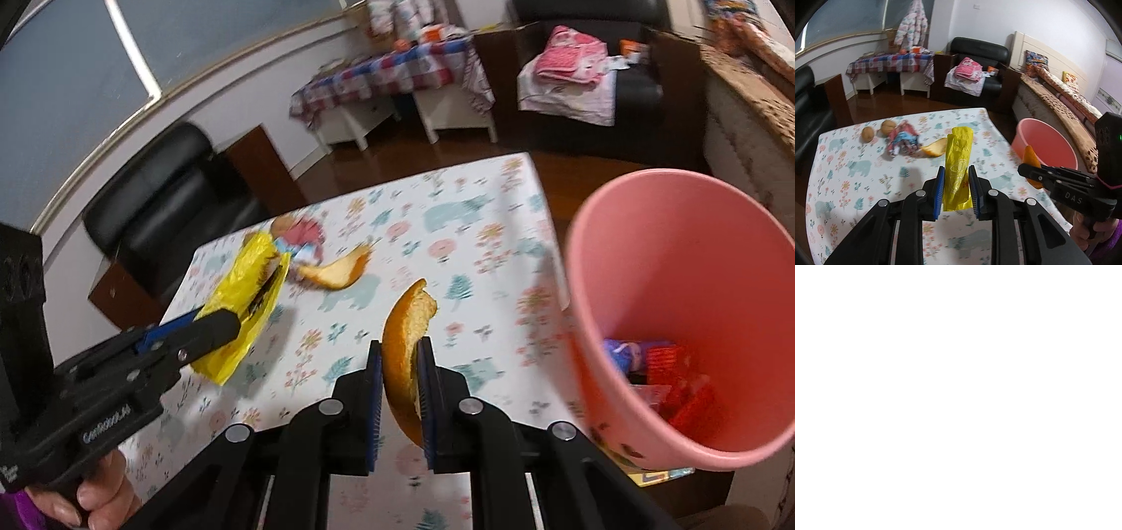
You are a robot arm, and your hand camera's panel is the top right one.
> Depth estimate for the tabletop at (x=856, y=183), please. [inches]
6.4 in.
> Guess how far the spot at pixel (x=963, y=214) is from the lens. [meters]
0.169 m.
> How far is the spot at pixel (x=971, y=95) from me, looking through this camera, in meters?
1.265 m.
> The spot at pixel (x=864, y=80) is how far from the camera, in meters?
1.260 m.
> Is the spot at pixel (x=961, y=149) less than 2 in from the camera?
No.
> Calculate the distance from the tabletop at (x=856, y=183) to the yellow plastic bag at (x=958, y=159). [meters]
0.199 m.
